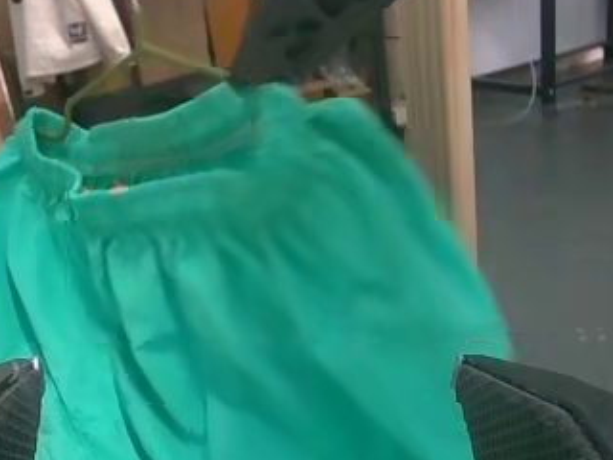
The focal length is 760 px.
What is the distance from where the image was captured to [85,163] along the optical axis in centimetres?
37.7

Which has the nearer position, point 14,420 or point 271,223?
point 14,420

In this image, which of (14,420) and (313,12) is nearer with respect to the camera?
(14,420)

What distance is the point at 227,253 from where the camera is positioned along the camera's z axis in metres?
0.35

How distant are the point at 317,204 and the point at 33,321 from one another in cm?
15.0

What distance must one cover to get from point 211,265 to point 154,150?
6.3cm

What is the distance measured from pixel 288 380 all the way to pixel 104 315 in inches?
3.95

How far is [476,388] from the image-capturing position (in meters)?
0.10

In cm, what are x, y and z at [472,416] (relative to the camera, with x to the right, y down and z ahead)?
(2.2, 2.5, 10.4)

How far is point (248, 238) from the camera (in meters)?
0.35

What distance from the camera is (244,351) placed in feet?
1.14

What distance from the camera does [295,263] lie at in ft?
1.13

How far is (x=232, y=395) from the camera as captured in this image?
347 millimetres

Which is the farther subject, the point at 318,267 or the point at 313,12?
the point at 318,267

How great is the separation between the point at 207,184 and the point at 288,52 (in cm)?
13.5

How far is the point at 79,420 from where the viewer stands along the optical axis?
0.35 m

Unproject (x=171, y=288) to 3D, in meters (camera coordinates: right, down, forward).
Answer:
(-0.065, 0.028, 0.360)

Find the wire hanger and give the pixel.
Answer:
[136,46]
